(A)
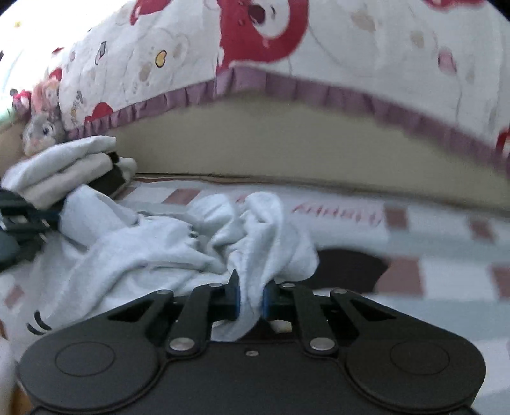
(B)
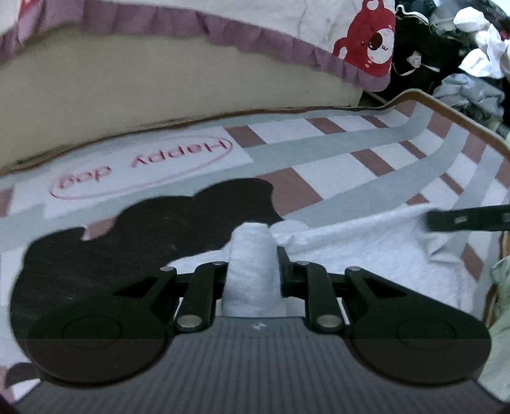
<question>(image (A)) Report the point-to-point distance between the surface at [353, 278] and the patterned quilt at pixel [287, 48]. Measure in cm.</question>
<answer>38.4 cm</answer>
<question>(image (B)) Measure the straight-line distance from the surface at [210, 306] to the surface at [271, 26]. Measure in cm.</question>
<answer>40.9 cm</answer>
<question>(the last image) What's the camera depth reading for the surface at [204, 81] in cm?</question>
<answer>34.7 cm</answer>
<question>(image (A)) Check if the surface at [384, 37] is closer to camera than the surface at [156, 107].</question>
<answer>yes</answer>
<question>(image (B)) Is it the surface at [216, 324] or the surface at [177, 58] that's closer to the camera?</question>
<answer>the surface at [216, 324]</answer>
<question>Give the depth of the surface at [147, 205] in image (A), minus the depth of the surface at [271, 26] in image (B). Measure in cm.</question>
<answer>17.0 cm</answer>
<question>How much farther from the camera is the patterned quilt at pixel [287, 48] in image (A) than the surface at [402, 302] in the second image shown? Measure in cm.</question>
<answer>27.3 cm</answer>
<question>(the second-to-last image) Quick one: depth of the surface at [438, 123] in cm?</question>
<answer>29.4 cm</answer>
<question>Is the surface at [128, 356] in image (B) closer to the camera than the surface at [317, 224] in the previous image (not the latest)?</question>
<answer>yes</answer>
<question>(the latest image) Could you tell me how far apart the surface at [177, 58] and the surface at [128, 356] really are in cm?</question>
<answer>38.1 cm</answer>
